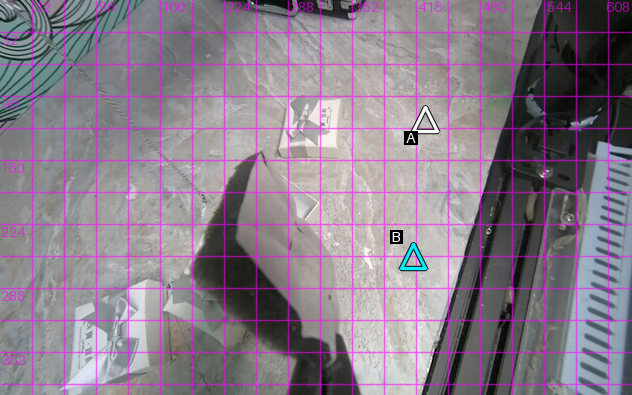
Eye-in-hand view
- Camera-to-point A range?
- 33.7 centimeters
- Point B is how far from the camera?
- 27.5 centimeters
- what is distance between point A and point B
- 16.6 centimeters
